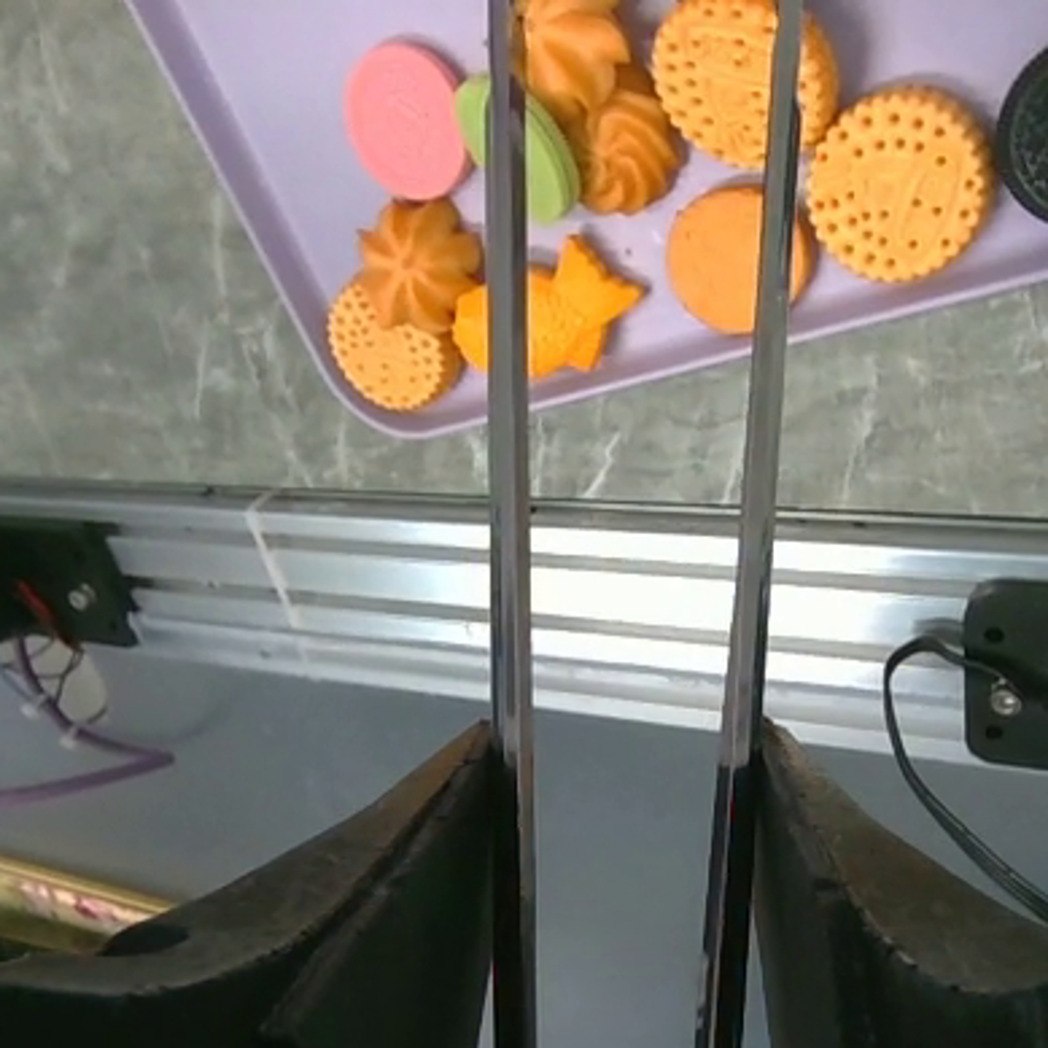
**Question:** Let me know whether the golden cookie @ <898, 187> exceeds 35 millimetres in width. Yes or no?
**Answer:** yes

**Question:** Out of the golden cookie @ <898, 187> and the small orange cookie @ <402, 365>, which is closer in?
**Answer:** the golden cookie

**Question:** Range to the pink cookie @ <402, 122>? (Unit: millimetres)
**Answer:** 321 millimetres

